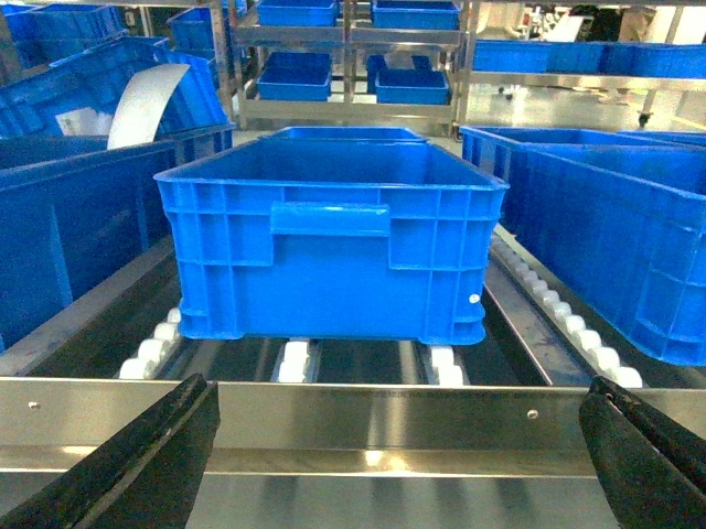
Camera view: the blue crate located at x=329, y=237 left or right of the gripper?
left
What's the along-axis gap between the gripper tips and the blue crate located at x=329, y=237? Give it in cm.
28.9
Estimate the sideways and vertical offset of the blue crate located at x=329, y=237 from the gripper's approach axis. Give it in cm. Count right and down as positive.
[-3.7, 10.6]
